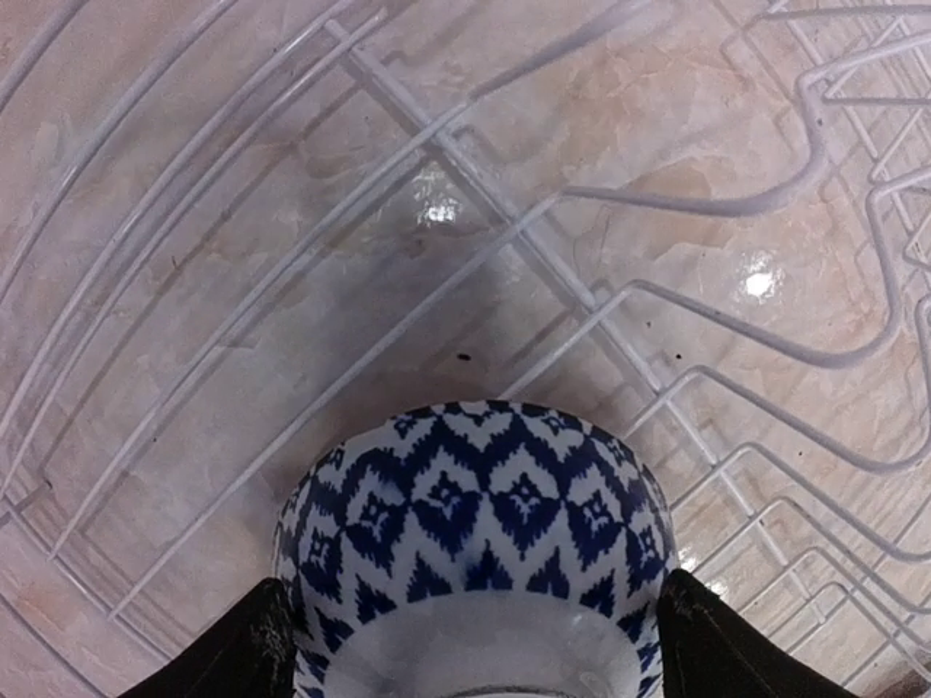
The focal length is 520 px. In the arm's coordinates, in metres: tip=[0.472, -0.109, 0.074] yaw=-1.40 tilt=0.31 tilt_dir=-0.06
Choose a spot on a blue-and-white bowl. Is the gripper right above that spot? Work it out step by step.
Blue-and-white bowl: at (476, 548)
Spot straight below the gripper: (473, 604)
Error right in the image ≈ 0.000 m
Error up in the image ≈ 0.019 m
Image right, in the arm's axes = (cos(yaw), sin(yaw)) = (cos(-1.40), sin(-1.40)) = (0.170, -0.985)
Image up, in the arm's axes = (-sin(yaw), cos(yaw)) = (0.985, 0.170)
Move = error right * image right + error up * image up = 0.000 * (0.170, -0.985) + 0.019 * (0.985, 0.170) = (0.019, 0.003) m
Goal = tip + move = (0.472, -0.109) + (0.019, 0.003) = (0.491, -0.106) m
Distance to move = sqrt(0.019^2 + 0.003^2) = 0.019 m
Lined up (within 0.02 m)? 0.019 < 0.02, so yes
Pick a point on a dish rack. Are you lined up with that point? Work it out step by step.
Dish rack: at (809, 498)
Spot straight below the gripper: (473, 604)
Error right in the image ≈ 0.141 m
Error up in the image ≈ -0.023 m (measured in the arm's xy plane; from this camera angle, the point appears above the landing spot)
Image right, in the arm's axes = (cos(yaw), sin(yaw)) = (cos(-1.40), sin(-1.40)) = (0.170, -0.985)
Image up, in the arm's axes = (-sin(yaw), cos(yaw)) = (0.985, 0.170)
Move = error right * image right + error up * image up = 0.141 * (0.170, -0.985) + (-0.023) * (0.985, 0.170) = (0.001, -0.143) m
Goal = tip + move = (0.472, -0.109) + (0.001, -0.143) = (0.473, -0.252) m
Distance to move = sqrt(0.001^2 + (-0.143)^2) = 0.143 m
Lined up (within 0.02 m)? 0.143 >= 0.02, so no
